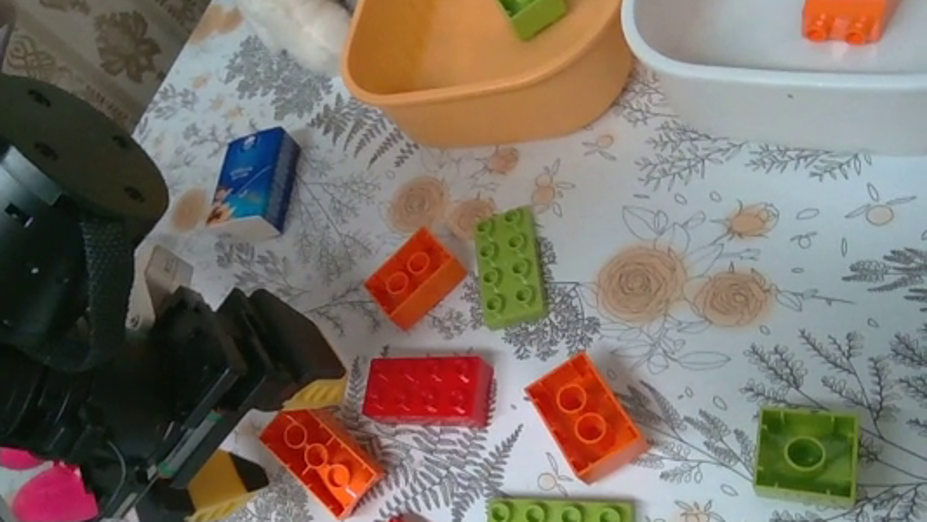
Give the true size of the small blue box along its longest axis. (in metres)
around 0.079 m
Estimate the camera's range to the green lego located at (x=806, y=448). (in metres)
around 0.247 m
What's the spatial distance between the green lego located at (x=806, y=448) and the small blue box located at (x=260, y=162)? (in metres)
around 0.364 m
